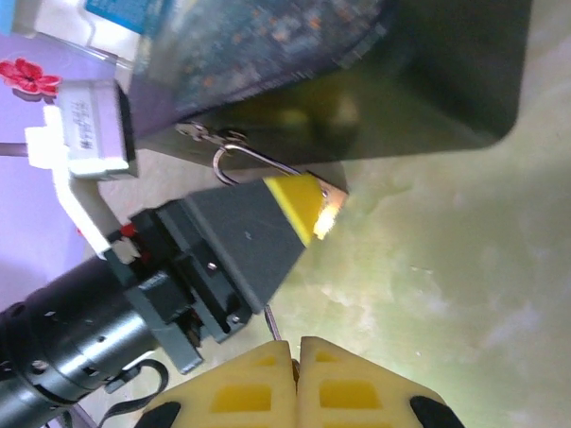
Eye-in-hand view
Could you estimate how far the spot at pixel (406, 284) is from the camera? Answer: 16.3 cm
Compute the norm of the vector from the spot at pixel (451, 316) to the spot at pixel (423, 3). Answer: 11.2 cm
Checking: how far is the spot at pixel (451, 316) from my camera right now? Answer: 14.5 cm
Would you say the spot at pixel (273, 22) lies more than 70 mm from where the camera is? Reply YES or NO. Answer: YES
